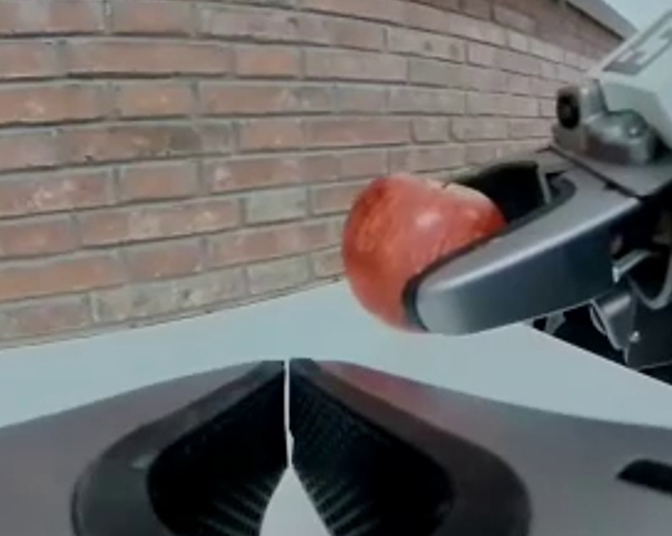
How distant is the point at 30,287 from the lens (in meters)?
0.42

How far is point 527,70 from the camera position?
0.91m

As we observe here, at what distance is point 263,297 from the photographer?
2.082ft

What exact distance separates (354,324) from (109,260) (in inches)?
14.66

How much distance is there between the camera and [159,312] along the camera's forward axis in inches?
21.22

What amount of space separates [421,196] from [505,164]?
0.08m

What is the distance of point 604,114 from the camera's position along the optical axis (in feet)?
0.48

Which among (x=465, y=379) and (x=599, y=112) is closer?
(x=599, y=112)

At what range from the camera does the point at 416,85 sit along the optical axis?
0.69 m

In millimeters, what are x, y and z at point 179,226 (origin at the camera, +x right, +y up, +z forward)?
(-231, 57, 517)

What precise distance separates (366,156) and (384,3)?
300mm

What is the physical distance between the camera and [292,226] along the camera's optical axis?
62.5cm

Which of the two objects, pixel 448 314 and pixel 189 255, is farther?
pixel 189 255

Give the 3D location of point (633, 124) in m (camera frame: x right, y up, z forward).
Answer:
(0.127, 0.054, 0.130)

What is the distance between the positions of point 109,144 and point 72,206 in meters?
0.10

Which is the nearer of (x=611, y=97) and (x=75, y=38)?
(x=611, y=97)

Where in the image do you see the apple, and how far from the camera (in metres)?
[408,243], 0.149 metres

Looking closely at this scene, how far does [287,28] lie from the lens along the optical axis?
0.51 metres
